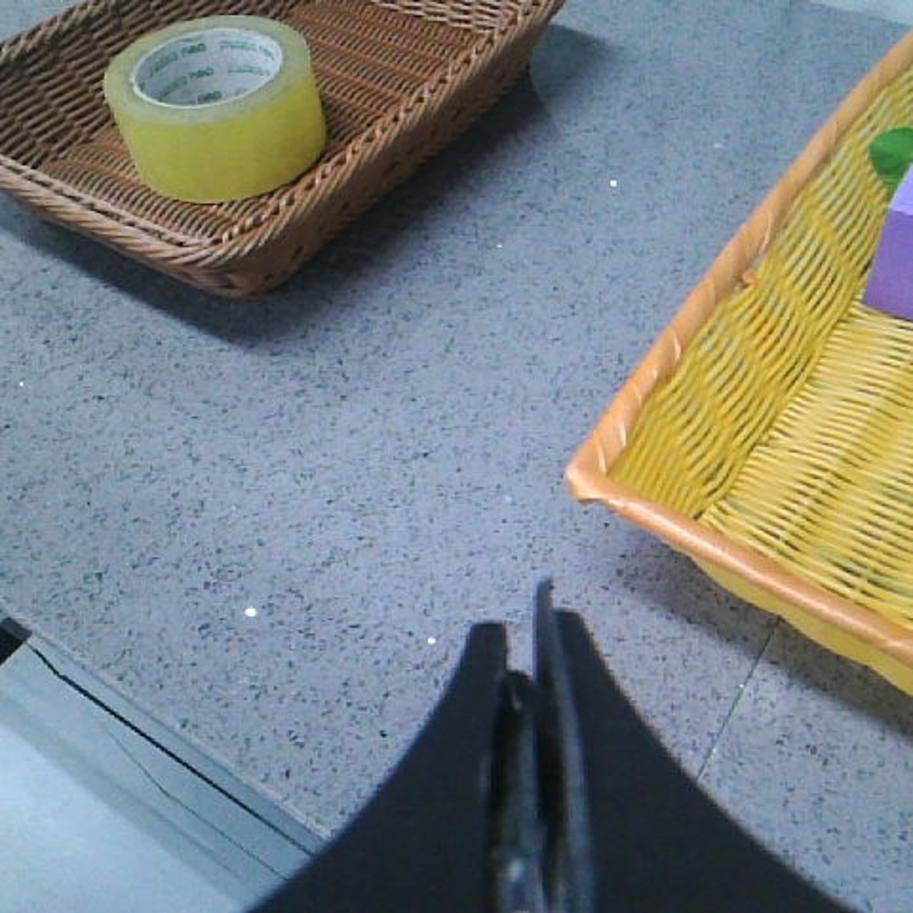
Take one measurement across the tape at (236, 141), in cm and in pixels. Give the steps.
Actual size ≈ 10.5 cm
Edges: (121, 131), (317, 85)
Size in the image = sqrt((317 - 121)^2 + (131 - 85)^2) = 201 px
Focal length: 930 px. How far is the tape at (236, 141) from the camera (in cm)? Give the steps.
Depth = focal length * actual size / size in the image = 930 * 10.5 / 201 = 48.6 cm
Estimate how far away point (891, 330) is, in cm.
44.4
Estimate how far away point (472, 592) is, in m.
0.372
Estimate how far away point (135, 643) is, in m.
0.362
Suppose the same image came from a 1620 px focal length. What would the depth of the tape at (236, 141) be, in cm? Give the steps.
Depth = focal length * actual size / size in the image = 1620 * 10.5 / 201 = 84.6 cm
